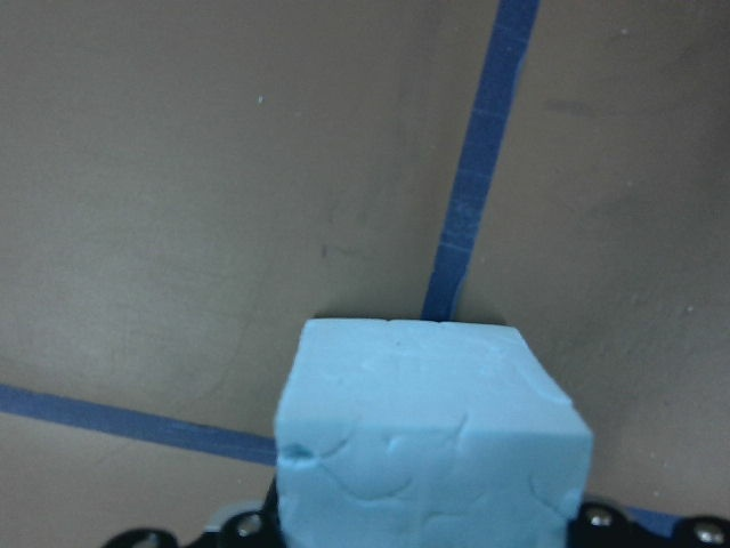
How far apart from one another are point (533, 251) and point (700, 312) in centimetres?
5.4

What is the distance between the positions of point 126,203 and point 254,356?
2.30 inches

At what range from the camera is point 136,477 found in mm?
176

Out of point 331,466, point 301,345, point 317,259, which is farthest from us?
point 317,259

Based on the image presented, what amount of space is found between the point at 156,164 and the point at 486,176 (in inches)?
3.64

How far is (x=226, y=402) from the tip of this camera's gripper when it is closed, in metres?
0.059

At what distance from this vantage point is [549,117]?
143 mm

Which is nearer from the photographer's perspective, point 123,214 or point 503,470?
point 503,470

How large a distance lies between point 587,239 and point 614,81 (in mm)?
43

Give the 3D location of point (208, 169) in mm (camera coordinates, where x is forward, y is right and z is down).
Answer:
(149, -45, -29)

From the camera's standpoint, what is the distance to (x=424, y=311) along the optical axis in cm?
15.9

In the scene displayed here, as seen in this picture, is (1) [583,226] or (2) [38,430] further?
(2) [38,430]

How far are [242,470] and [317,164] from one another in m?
0.102

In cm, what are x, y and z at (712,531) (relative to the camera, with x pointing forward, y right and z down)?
(9.9, 6.5, 4.8)

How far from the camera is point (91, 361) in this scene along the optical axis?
0.542 ft

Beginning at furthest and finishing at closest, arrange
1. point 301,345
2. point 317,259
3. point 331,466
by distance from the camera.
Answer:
point 317,259 > point 301,345 > point 331,466

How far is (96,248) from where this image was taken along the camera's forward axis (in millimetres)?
156

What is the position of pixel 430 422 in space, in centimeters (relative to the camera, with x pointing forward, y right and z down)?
(9.9, 1.2, 2.8)

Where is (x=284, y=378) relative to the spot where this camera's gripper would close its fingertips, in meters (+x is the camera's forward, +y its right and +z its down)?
(0.005, -0.038, -0.025)

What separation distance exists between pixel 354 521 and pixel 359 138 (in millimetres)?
96

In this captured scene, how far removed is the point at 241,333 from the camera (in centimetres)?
16.2

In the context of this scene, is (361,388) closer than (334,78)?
Yes

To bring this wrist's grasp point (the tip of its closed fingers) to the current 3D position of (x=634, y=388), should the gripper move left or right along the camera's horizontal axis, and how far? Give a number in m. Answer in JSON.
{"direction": "right", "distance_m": 0.071}

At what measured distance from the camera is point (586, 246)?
0.501 feet

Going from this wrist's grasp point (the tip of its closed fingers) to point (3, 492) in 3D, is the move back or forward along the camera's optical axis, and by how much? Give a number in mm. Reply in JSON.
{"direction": "forward", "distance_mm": 19}

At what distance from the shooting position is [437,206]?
0.494 ft

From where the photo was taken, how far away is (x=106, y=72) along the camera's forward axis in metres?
0.143
